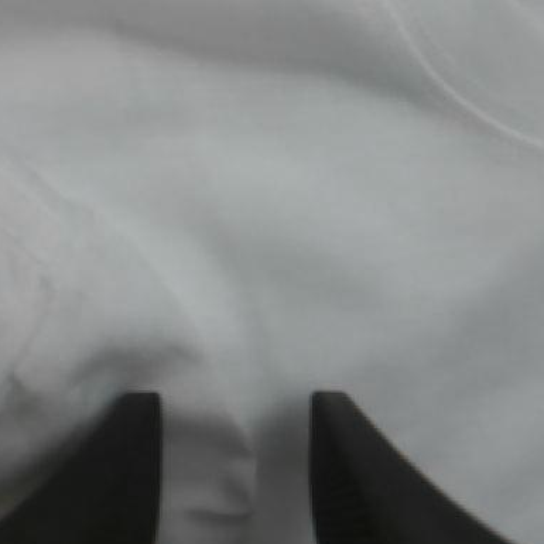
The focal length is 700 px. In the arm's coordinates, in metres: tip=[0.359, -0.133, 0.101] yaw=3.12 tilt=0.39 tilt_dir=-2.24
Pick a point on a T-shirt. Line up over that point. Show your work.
T-shirt: at (353, 166)
Spot straight below the gripper: (226, 420)
Offset right in the picture ~ 0.028 m
Offset up in the picture ~ 0.048 m
Picture right, in the arm's axes = (cos(yaw), sin(yaw)) = (cos(3.12), sin(3.12)) = (-1.000, 0.022)
Picture up, in the arm's axes = (-sin(yaw), cos(yaw)) = (-0.022, -1.000)
Move = offset right * picture right + offset up * picture up = 0.028 * (-1.000, 0.022) + 0.048 * (-0.022, -1.000) = (-0.029, -0.047) m
Target = tip + move = (0.359, -0.133) + (-0.029, -0.047) = (0.330, -0.180) m
Length of the move = sqrt((-0.029)**2 + (-0.047)**2) = 0.055 m
Already lined up (within 0.02 m)? 0.055 >= 0.02, so no
